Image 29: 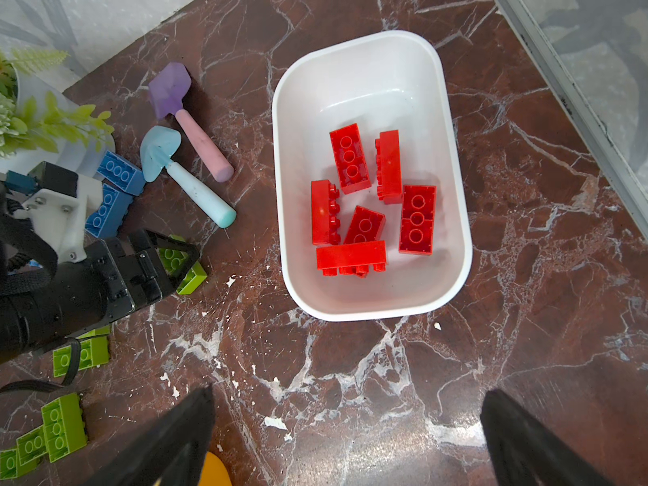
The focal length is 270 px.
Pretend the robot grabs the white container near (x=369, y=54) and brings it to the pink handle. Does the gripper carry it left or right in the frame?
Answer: Left.
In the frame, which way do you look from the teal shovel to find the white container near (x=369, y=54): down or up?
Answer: Up.
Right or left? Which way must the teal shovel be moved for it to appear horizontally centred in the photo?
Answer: Right.
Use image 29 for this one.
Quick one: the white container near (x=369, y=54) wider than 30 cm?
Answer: No.
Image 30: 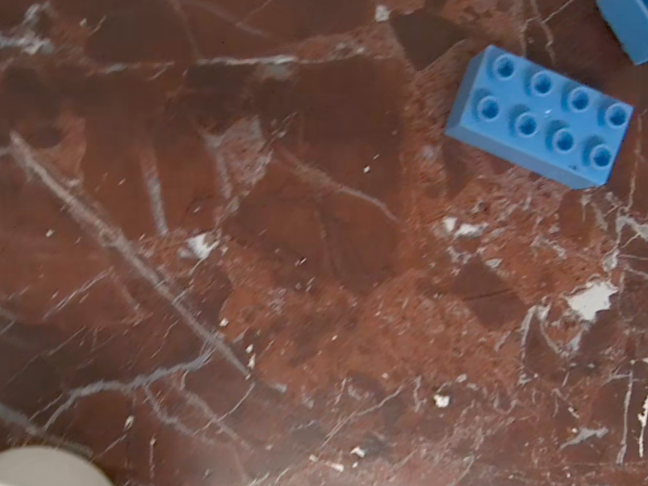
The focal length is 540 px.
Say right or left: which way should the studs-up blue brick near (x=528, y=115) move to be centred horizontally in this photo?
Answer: Left.
